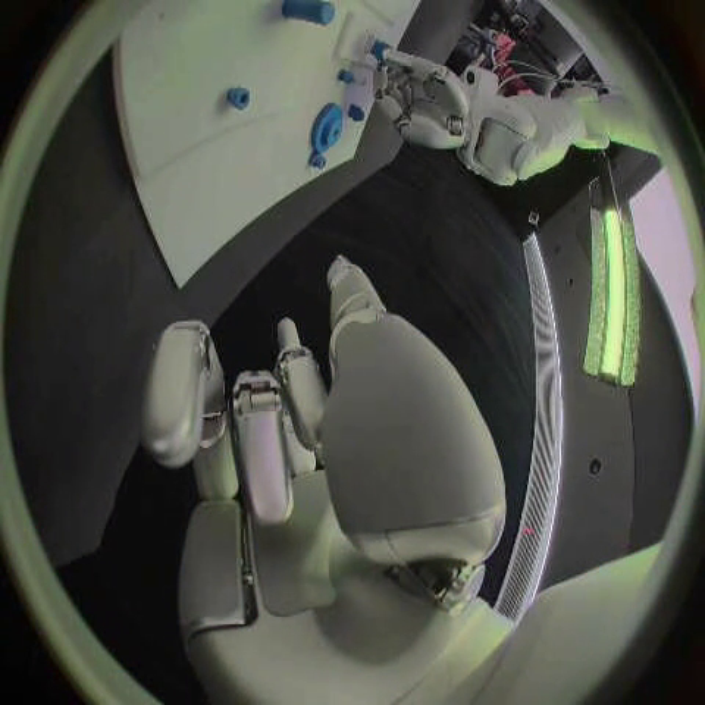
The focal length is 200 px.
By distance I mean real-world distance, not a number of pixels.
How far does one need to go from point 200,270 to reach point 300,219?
22.2cm

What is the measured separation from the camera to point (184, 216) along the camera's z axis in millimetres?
126

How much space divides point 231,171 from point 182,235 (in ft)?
0.222

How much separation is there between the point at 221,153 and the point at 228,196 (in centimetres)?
4.5

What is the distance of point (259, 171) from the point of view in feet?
0.578

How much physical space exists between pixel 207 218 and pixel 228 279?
0.109 m

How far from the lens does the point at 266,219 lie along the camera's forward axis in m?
0.255

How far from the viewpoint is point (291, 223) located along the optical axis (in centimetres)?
33.2

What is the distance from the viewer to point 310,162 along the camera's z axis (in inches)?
9.64

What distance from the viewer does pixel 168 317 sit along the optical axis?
17.5 centimetres

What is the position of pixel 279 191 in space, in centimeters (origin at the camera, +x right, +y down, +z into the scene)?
(-9.4, -18.0, 23.6)

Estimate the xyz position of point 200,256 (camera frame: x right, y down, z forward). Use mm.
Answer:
(-160, -84, 173)

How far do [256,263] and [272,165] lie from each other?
144 mm

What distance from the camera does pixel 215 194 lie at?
14.3 cm

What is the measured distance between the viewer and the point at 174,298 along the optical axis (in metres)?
0.171

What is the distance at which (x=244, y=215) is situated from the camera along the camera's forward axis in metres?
0.203

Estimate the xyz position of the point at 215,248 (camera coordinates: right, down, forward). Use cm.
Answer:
(-15.2, -9.5, 18.9)
